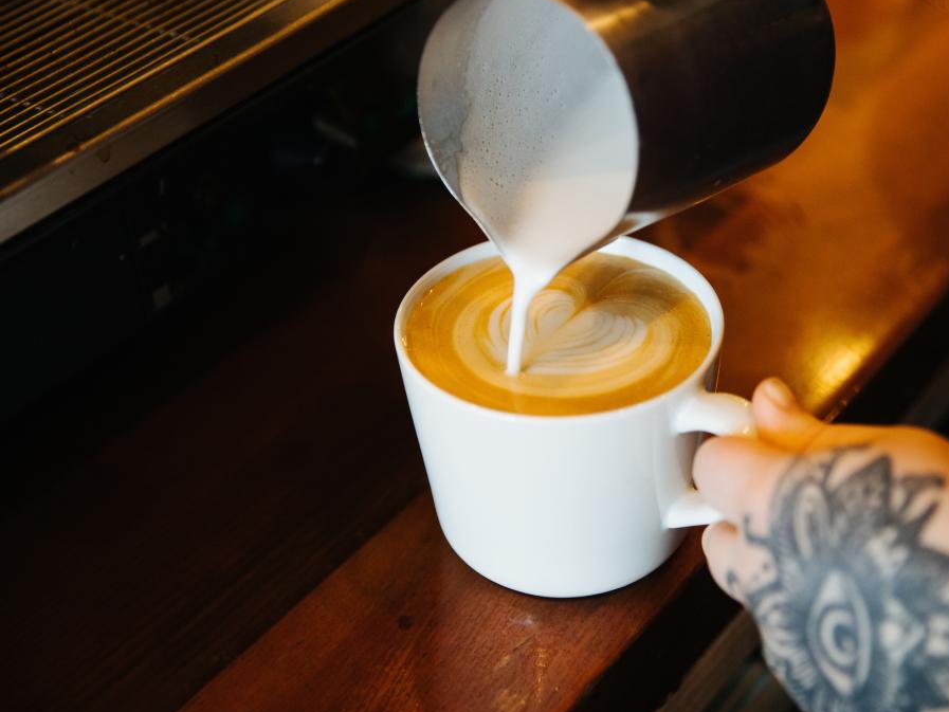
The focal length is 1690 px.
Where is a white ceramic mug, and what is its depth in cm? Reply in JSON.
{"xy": [570, 466], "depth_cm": 50.8}
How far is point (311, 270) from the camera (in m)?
0.731
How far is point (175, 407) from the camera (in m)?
0.656
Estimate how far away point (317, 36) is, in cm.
65.1
